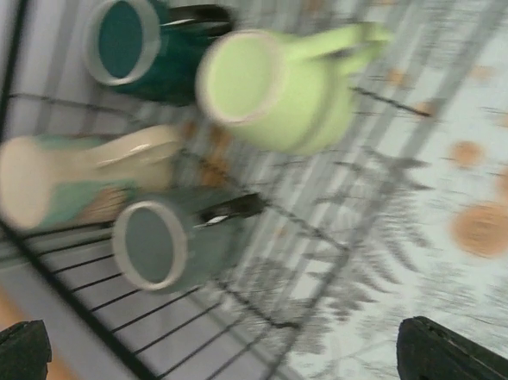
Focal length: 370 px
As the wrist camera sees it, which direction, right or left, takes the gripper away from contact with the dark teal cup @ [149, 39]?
right
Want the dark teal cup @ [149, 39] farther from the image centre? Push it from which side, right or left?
right
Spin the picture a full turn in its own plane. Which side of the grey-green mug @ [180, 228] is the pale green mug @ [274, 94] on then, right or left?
right
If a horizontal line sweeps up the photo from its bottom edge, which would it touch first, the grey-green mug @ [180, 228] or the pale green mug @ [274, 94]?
the grey-green mug
